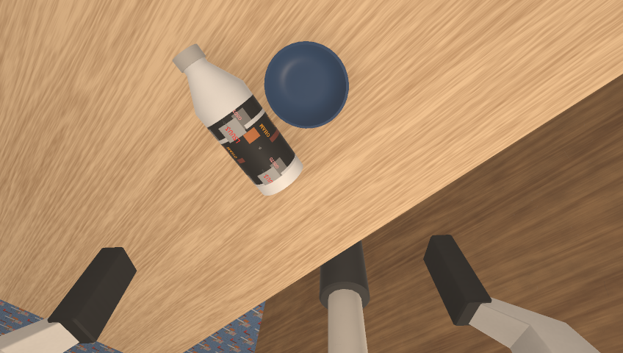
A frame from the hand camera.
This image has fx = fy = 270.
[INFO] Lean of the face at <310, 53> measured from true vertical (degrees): 49
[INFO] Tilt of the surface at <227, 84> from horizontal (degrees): 60
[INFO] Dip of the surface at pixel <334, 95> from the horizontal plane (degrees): 39
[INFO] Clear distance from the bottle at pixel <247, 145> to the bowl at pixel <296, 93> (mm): 8
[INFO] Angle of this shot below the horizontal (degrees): 59
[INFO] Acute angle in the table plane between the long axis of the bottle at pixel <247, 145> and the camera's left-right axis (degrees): 58
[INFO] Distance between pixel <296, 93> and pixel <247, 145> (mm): 85
